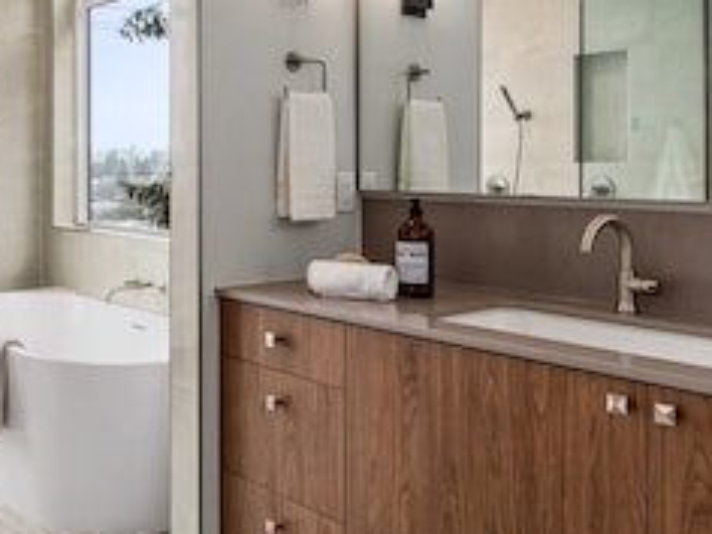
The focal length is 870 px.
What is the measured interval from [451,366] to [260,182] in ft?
2.80

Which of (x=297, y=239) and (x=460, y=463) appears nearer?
(x=460, y=463)

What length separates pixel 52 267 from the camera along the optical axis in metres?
4.04

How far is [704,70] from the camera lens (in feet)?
6.87

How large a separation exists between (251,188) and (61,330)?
1869 mm

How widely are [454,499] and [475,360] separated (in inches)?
11.8

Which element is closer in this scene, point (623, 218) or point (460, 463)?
point (460, 463)

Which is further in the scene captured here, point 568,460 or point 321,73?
point 321,73

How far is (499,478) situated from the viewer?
6.04 feet

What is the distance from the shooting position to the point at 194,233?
2347mm

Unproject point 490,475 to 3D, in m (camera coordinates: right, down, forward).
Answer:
(0.24, 0.40, 1.86)

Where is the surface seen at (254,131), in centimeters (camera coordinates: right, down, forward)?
(-30, -39, 243)

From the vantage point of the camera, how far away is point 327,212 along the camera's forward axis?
2562 mm

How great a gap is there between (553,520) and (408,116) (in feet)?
4.29

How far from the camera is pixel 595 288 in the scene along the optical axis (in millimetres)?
2323

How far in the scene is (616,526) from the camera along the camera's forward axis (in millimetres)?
1693

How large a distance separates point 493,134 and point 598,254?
426 mm

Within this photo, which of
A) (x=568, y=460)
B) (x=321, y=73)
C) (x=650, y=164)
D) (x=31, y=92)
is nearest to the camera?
(x=568, y=460)

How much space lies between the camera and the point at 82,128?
400 cm

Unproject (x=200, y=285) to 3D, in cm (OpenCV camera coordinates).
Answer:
(-44, 5, 237)

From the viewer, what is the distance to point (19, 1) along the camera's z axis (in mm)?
3725

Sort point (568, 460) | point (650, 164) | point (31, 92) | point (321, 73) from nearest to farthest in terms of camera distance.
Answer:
point (568, 460) → point (650, 164) → point (321, 73) → point (31, 92)

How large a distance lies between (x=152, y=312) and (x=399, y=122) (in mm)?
1541
